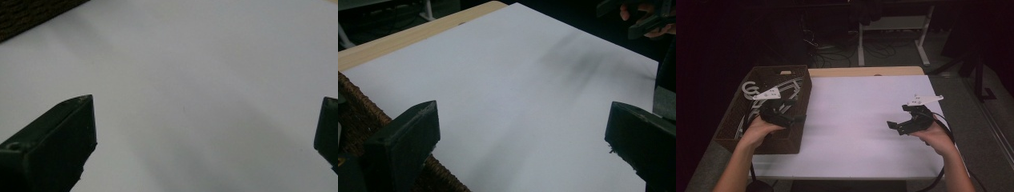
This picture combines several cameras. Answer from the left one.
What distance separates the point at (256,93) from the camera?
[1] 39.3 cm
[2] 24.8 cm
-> [2] 24.8 cm
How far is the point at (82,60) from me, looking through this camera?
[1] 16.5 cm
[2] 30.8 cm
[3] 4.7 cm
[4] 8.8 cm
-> [2] 30.8 cm
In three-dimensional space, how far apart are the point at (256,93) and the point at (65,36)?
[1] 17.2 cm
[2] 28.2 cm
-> [2] 28.2 cm
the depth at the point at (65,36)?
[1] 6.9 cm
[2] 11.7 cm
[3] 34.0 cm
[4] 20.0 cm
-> [3] 34.0 cm
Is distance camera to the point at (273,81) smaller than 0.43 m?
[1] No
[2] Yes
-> [2] Yes
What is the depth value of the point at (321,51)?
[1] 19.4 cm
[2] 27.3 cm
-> [2] 27.3 cm
